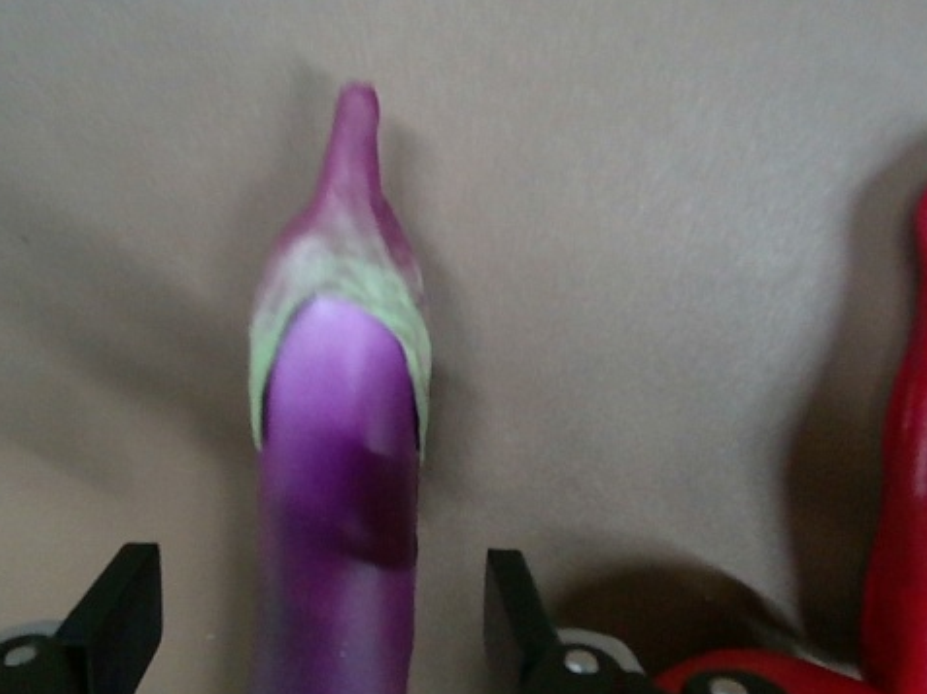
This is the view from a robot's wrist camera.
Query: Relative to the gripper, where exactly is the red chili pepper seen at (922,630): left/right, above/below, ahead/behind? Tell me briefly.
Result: The move is 0.13 m right, 0.00 m down and 0.00 m back.
